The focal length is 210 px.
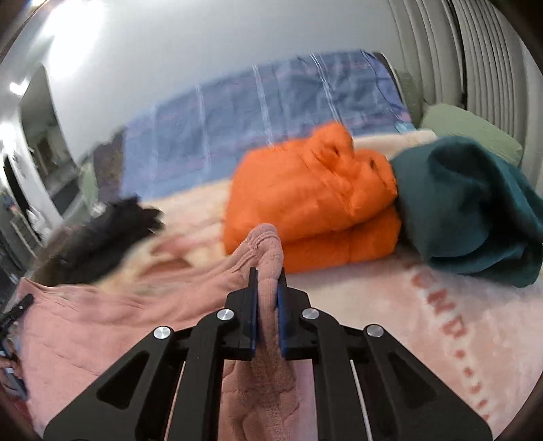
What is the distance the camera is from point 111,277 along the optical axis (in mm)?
331

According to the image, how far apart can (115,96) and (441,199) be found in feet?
5.48

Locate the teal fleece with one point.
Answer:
(475, 211)

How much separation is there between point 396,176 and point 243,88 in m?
0.93

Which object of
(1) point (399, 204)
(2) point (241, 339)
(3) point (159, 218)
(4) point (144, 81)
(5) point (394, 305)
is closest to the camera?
(2) point (241, 339)

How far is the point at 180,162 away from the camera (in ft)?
3.08

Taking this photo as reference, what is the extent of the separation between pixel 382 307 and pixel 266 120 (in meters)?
0.89

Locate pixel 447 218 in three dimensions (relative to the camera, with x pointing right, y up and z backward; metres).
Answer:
(0.153, 0.003, -0.132)

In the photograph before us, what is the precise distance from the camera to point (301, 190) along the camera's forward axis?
0.754ft

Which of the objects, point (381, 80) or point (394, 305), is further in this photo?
point (381, 80)

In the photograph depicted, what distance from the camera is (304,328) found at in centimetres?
7.2

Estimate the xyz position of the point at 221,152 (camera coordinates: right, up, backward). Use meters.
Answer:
(-0.223, 0.316, -0.908)

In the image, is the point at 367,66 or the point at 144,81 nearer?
the point at 367,66

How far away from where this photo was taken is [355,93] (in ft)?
2.55

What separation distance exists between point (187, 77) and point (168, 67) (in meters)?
0.17

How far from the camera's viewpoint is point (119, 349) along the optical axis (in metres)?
0.15

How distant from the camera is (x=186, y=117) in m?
0.92

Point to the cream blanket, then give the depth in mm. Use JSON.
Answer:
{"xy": [441, 305], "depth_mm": 147}

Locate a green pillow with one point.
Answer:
(475,132)

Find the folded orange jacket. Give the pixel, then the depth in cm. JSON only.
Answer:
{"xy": [311, 204], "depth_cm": 21.9}

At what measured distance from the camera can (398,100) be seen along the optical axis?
0.73 meters
